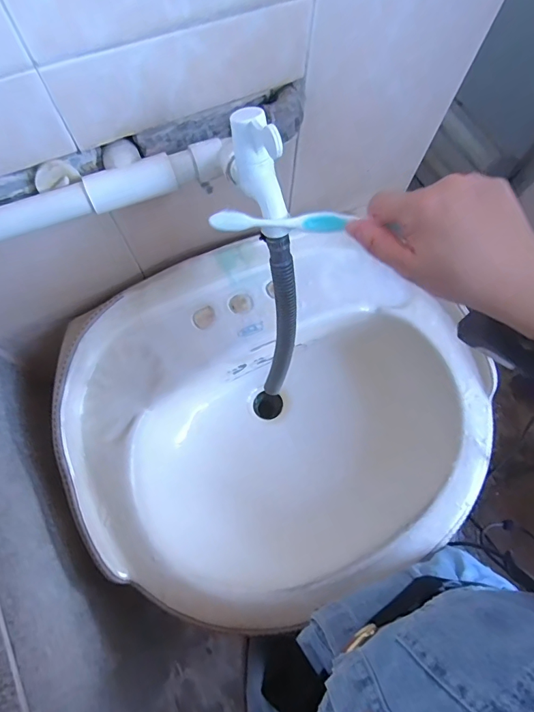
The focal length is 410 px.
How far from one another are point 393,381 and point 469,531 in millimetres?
243

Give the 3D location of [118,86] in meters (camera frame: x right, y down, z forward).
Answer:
(-0.107, -0.195, 0.295)

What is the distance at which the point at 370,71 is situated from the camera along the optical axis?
38.0cm

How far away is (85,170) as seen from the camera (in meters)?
0.346

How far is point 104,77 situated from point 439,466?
1.889ft

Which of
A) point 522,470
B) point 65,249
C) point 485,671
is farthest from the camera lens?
point 522,470

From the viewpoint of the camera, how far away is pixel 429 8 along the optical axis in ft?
1.131

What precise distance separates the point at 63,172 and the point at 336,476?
538 millimetres

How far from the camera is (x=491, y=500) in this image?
1235mm

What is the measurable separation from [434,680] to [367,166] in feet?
1.661

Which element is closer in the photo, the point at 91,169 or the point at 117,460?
the point at 91,169

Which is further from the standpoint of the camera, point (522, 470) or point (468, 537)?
point (522, 470)

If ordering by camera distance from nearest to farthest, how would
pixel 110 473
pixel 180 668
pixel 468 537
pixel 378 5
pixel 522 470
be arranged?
1. pixel 378 5
2. pixel 110 473
3. pixel 468 537
4. pixel 180 668
5. pixel 522 470

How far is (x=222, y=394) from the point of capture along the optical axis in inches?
24.86

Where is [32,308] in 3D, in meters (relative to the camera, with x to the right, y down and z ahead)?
(-0.284, -0.057, 0.496)

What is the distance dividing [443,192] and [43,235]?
365mm

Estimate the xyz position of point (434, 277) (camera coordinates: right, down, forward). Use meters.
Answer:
(0.109, -0.051, 0.267)

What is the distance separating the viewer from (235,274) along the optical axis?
21.85 inches

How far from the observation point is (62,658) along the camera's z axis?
39.1 centimetres

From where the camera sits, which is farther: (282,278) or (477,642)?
(282,278)

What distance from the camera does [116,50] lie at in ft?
0.901

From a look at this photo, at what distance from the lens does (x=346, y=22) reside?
0.324 meters

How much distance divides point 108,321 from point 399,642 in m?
0.433
